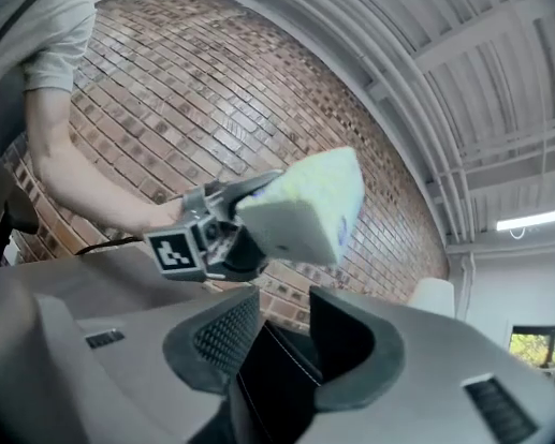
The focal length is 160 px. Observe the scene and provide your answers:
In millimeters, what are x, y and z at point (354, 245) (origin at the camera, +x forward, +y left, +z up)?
(788, -397, -123)

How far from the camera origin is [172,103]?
1.412 ft

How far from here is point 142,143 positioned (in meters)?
0.389

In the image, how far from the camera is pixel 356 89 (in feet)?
3.308

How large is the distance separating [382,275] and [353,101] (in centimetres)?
126.4

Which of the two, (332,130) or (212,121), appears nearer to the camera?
(212,121)

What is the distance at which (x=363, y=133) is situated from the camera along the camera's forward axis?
0.961m

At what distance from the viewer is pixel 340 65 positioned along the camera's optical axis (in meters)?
0.998

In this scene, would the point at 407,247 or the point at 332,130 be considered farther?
the point at 407,247

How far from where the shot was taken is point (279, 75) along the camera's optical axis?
2.181 ft

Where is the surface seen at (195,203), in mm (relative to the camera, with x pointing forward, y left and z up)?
(175, 94, 21)

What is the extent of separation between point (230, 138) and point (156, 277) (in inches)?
19.26

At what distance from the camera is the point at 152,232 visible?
12.7 centimetres

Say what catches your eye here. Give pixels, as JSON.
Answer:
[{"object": "tissue pack", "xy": [307, 204]}, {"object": "black box", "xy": [274, 387]}]

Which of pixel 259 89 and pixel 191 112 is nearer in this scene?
pixel 191 112

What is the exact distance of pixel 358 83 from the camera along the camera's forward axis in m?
1.094

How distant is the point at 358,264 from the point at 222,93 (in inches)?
39.94

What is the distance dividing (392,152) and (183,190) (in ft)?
5.161
